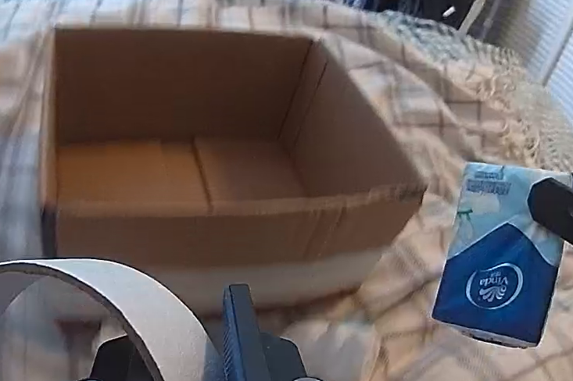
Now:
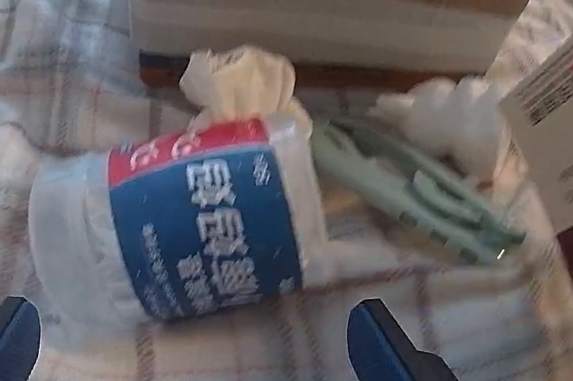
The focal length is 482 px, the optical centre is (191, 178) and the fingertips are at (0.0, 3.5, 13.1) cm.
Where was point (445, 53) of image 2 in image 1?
[324, 281]
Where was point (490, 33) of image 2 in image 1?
[365, 259]
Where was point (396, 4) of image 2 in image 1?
[276, 266]
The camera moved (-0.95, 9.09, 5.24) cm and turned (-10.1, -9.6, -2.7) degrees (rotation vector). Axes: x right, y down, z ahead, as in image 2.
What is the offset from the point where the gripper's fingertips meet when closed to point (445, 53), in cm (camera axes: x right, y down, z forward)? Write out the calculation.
In image 1: (324, 281)
Lens distortion: too large to triangulate
Depth by eye ~ 23.3 cm
Right of the camera ~ 14.0 cm
Down from the camera ~ -6.9 cm
Offset = (right, down, depth) - fingertips = (14.0, -6.9, 23.3) - (0.0, 3.5, 13.1) = (14.0, -10.4, 10.2) cm
Would closing now pinch that exact spot? no
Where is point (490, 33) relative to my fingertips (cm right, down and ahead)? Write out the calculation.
In image 1: (365, 259)
Lens distortion: too large to triangulate
Depth by eye ~ 22.3 cm
Right of the camera ~ 16.7 cm
Down from the camera ~ -8.1 cm
Offset = (right, down, depth) - fingertips = (16.7, -8.1, 22.3) - (0.0, 3.5, 13.1) = (16.7, -11.6, 9.2) cm
Would closing now pinch that exact spot? no
